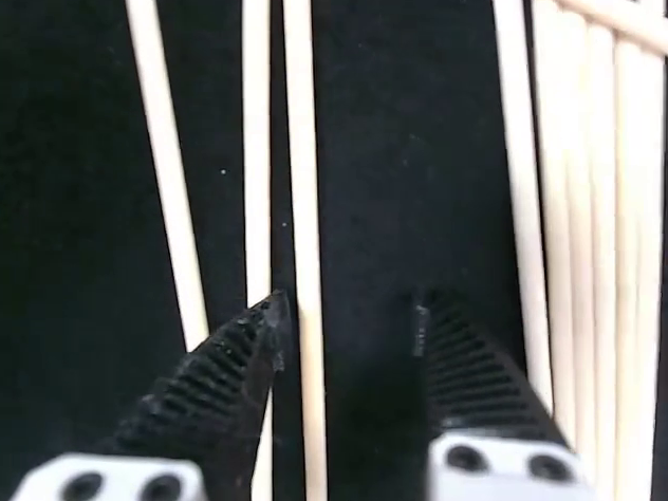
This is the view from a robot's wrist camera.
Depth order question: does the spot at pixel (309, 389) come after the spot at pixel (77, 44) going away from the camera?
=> Yes
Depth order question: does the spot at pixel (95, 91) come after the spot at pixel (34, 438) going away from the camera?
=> No
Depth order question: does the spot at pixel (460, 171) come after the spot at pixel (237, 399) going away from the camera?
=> Yes
